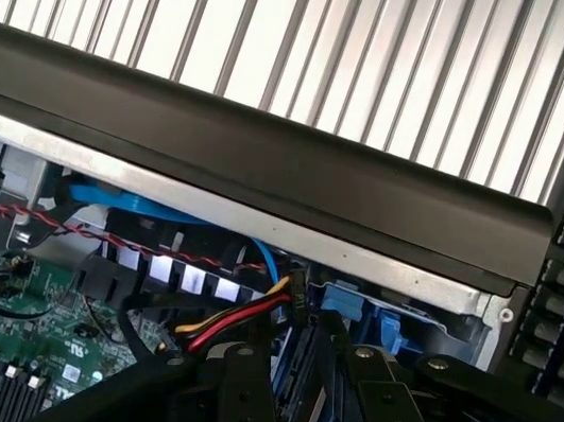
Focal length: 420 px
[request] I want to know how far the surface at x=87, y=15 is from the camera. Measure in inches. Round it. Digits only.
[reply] 14
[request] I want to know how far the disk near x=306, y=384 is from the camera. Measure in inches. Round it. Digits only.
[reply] 7
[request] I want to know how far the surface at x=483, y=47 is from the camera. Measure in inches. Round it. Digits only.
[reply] 13
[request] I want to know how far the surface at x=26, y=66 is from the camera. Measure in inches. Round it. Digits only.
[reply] 7
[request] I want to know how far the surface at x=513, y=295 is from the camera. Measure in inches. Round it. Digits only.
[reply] 6
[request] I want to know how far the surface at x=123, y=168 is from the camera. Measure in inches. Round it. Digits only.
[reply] 7
